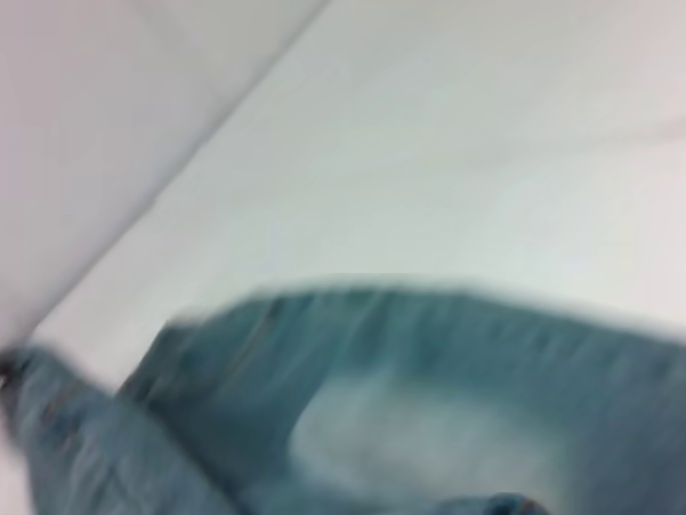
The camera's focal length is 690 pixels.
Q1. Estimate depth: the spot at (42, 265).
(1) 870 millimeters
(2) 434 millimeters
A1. (1) 870 millimeters

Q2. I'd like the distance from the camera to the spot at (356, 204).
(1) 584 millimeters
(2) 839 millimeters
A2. (1) 584 millimeters

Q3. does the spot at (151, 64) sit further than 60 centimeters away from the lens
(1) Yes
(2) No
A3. (1) Yes

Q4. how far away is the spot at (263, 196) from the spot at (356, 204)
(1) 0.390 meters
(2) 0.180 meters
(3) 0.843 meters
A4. (2) 0.180 meters

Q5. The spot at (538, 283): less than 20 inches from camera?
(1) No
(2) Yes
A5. (2) Yes

